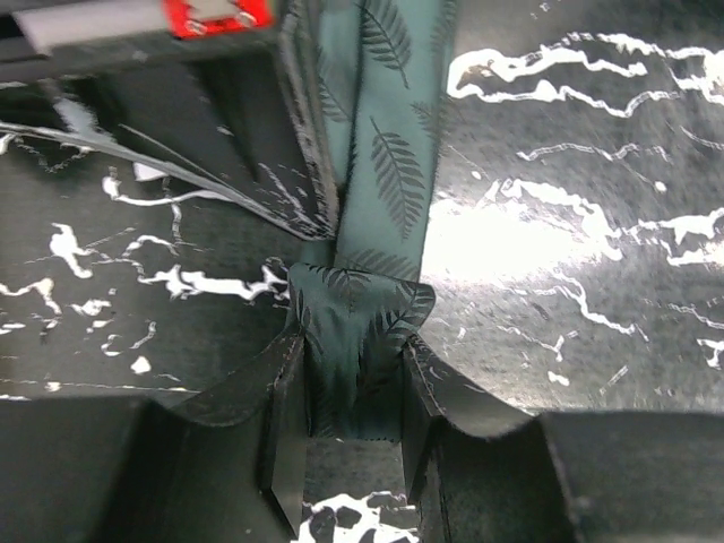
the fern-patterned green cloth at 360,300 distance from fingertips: 3.3 centimeters
